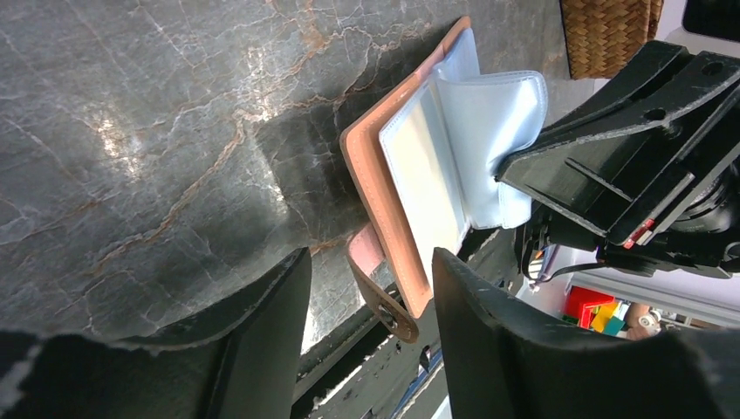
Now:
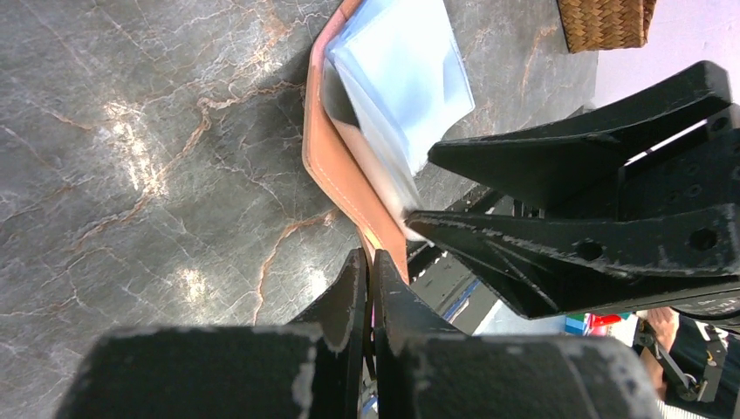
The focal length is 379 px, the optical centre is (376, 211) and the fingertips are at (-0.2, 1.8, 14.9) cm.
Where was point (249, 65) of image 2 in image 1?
[286, 77]
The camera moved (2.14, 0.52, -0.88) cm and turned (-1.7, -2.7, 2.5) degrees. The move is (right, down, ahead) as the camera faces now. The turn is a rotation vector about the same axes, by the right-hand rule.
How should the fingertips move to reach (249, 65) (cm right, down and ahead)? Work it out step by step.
Match in image 1: (286, 77)
Lens distortion: small
Corrected for the turn = (286, 77) rotated by (1.7, 2.7, -2.5) degrees = (298, 69)
Shift in x = 298 - 249 = 49 px
Pixels from centre = 298 - 376 = -78 px
Depth = (focal length * move right - pixels from centre * move ahead) / shift = (379 * 2.14 - (-78) * (-0.88)) / 49 = (811.06 - 68.64) / 49 = 742.42 / 49 = 15.2 cm
Right of the camera = (x - centre x) * depth / focal length = (249 - 376) * 15.2 / 379 = -5.1 cm
Down from the camera = (y - centre y) * depth / focal length = (65 - 211) * 15.2 / 379 = -5.9 cm
Offset = (right, down, depth) - fingertips = (-5.1, -5.9, 15.2) - (-0.2, 1.8, 14.9) = (-4.9, -7.7, 0.3) cm
Between the fingers? no
